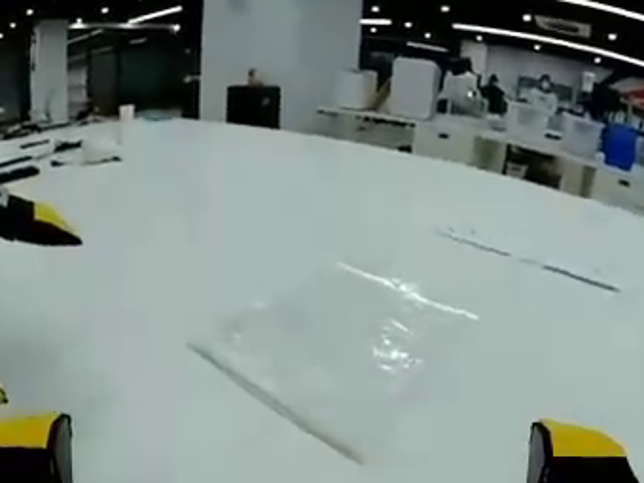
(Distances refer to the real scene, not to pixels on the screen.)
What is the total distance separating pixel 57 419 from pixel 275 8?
2.934 meters

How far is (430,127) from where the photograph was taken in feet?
7.818

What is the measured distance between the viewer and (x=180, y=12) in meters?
4.463

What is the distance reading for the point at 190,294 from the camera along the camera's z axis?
0.377 m

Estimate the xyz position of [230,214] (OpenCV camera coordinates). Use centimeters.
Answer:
(-13.8, -4.0, 59.1)

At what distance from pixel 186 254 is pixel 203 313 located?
0.421 feet

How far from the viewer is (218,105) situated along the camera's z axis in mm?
2885

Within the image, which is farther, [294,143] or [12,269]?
[294,143]

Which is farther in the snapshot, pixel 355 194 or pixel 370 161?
pixel 370 161

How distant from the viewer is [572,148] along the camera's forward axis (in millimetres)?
2195

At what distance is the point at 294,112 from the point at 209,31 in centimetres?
99.7

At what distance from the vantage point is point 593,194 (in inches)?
78.28

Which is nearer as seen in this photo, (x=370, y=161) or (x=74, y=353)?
(x=74, y=353)

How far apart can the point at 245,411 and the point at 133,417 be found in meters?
0.076

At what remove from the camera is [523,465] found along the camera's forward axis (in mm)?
210

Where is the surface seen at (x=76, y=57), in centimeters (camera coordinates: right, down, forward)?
(-366.3, -276.6, 472.0)

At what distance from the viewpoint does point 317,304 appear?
38.5 cm

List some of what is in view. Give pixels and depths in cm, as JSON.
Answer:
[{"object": "white pillar", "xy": [281, 10], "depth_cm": 245.5}, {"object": "thin strip", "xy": [535, 254], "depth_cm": 54.4}, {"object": "bag", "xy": [343, 353], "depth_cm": 31.9}]
